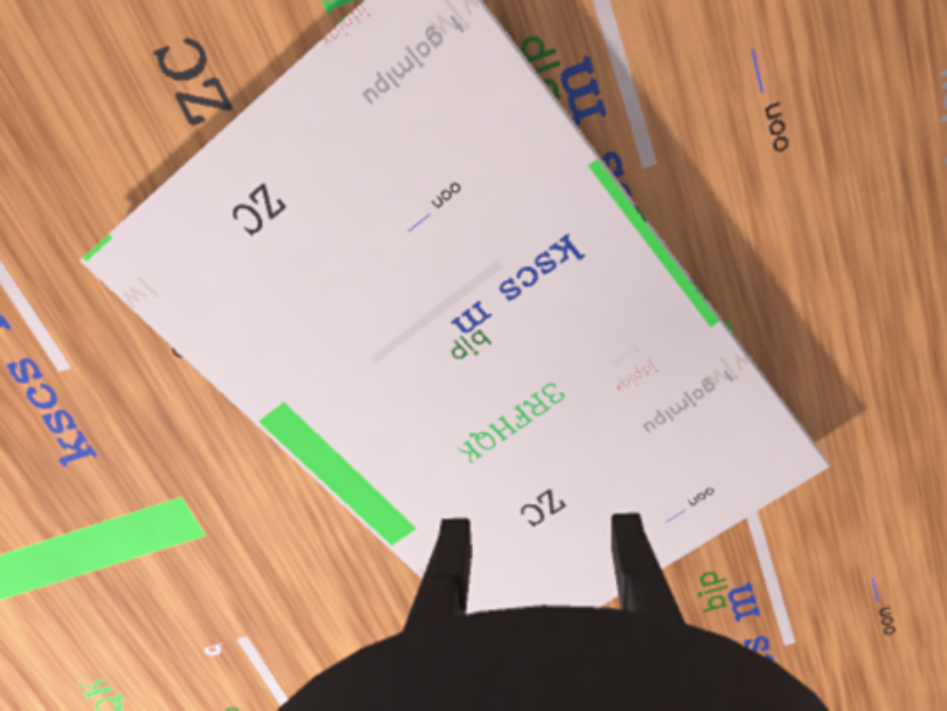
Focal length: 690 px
The gripper needs to line up with point (559,328); what side-to-side move does that take, in millimetres? A rough figure will do. Say it as you would aloud.
Nine millimetres to the right
The gripper needs to line up with the book; what side-to-side move does that take, in millimetres? A rough figure will do. Say it as you would aloud.
Twenty-eight millimetres to the left
The gripper needs to line up with point (30,112); what side-to-side move does that take, in millimetres? A rough figure will do. Say it as you would aloud.
One hundred seventy-two millimetres to the left
What is the forward (approach-axis) distance from the jaw tips to the book, in millimetres? A rough figure will do. Say it as you would aloud.
One hundred eleven millimetres
how far till the fingertips are even with point (559,328)
Give it in millimetres. A rough figure will do. Say it as you would aloud.
One hundred eleven millimetres
What is the projected distance from the fingertips to point (30,112) along the approach direction, in millimetres? A rough figure will do. Say it as you would aloud.
One hundred twenty-eight millimetres
